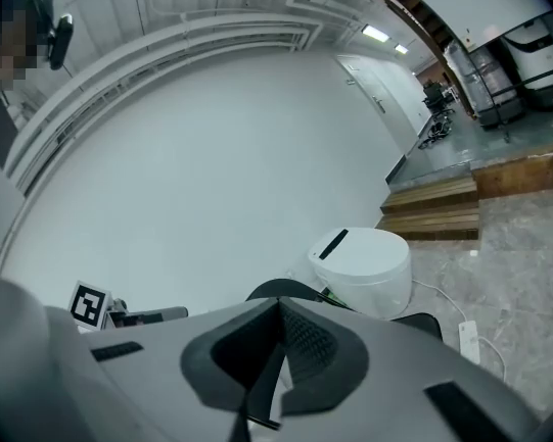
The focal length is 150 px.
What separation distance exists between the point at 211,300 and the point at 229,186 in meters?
0.88

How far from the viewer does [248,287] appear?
43.98 inches

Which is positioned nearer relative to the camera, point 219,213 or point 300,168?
point 219,213

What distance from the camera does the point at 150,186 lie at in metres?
0.96

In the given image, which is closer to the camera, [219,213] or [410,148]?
[219,213]

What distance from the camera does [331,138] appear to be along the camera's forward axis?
1.50 meters

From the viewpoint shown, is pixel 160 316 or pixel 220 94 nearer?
pixel 160 316

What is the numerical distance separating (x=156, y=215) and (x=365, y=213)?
6.330ft

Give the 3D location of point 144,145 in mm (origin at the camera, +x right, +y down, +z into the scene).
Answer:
(-1070, -616, 955)

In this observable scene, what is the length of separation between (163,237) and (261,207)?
0.77m

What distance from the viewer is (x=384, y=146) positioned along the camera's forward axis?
181.7cm

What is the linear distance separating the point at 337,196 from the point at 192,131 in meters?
1.43

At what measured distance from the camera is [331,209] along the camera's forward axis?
55.35 inches

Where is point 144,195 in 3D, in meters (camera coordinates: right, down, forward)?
(-0.986, -0.192, 0.944)

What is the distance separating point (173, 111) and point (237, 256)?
137.4cm

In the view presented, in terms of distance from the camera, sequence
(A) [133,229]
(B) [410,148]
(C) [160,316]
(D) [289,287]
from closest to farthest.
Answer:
(C) [160,316], (D) [289,287], (A) [133,229], (B) [410,148]

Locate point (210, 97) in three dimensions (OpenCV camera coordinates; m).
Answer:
(-0.616, -1.149, 1.144)

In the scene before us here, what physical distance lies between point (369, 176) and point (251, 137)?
1.38 m

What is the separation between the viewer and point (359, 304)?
0.83m

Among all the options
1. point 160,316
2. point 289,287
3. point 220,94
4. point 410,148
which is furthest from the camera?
point 410,148

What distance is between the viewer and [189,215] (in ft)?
3.41

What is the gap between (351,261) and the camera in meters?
0.80

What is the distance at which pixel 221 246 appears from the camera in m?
1.09
